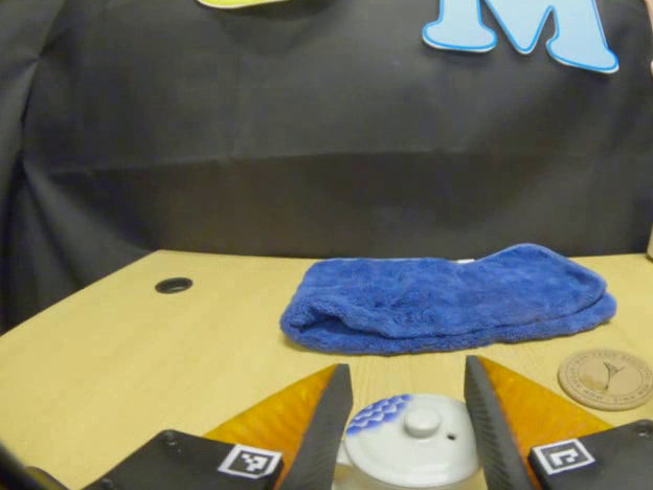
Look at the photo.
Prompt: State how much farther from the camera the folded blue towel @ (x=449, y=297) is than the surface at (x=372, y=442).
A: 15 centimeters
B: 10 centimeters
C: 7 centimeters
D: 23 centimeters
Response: D

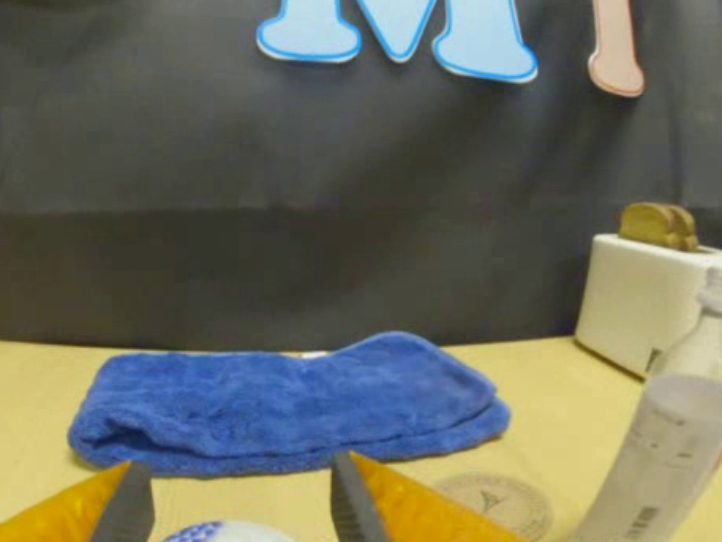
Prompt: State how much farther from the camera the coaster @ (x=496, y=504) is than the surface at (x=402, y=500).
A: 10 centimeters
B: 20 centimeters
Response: B

